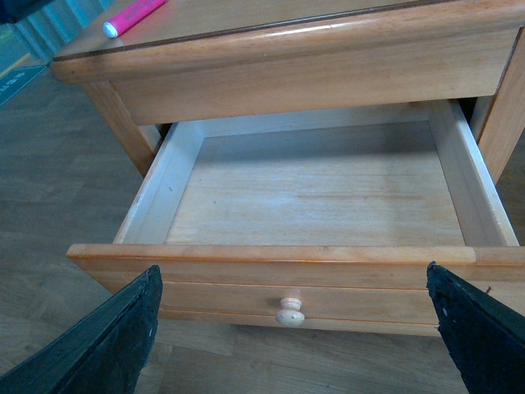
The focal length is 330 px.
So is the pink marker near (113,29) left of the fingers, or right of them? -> left
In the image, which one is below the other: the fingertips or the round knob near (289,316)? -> the round knob near (289,316)
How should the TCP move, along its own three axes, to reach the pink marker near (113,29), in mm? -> 151 millimetres to the left, 57 millimetres up, 272 millimetres forward
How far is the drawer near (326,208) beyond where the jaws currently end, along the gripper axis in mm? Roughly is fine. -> 253 millimetres
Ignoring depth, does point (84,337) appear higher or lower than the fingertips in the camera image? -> lower
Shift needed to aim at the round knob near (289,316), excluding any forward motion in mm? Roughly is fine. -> 13 millimetres to the right, 143 millimetres down
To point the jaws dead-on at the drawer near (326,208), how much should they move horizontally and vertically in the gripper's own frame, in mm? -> 67 millimetres to the right, 131 millimetres down
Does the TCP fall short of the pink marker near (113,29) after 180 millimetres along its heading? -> yes
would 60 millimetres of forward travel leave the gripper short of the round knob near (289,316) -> yes
